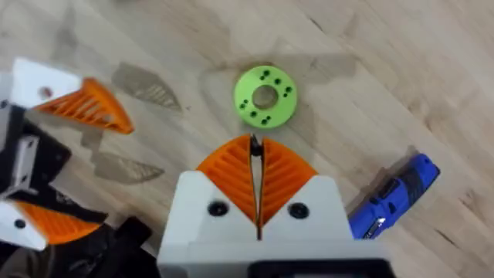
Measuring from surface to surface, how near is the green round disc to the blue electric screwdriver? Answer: Approx. 0.18 m
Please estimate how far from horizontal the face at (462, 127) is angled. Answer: Approx. 0 deg
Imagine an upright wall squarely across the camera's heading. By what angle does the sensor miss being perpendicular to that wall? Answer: Approx. 15 deg
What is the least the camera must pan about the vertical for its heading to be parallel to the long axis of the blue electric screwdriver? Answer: Approx. 43 deg
